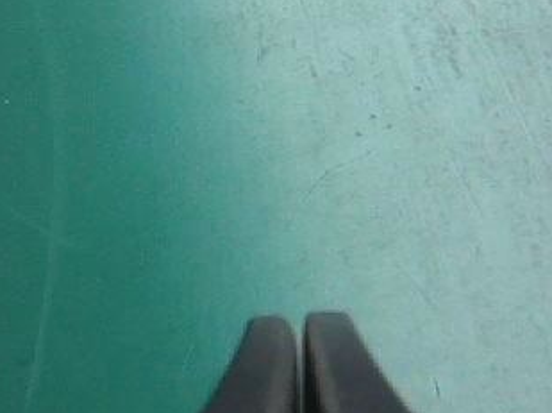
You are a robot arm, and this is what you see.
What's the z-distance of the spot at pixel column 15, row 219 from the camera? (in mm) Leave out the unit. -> 476
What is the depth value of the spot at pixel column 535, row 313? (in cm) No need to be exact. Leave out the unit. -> 41
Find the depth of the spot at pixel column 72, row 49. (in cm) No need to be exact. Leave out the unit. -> 53
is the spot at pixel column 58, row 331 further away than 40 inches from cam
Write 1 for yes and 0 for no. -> 0
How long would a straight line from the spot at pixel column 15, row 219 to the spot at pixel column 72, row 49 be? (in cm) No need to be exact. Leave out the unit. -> 11
